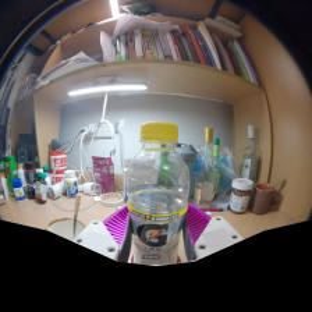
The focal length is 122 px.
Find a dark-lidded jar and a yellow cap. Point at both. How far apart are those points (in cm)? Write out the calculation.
Dark-lidded jar: pixel (242, 195), depth ≈ 30.9 cm
Yellow cap: pixel (159, 133), depth ≈ 9.3 cm
Offset across the image ≈ 32.1 cm
Depth offset = 30.9 - 9.3 = 21.6 cm
Total distance = √(offset across the image² + depth offset²) = √(32.1² + 21.6²) = 38.7 cm
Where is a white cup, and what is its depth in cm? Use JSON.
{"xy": [56, 191], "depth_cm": 33.9}
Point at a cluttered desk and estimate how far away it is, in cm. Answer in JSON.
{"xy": [84, 209], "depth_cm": 33.1}
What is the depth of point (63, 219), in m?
0.165
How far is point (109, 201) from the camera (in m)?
0.427
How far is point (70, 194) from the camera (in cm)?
37.5
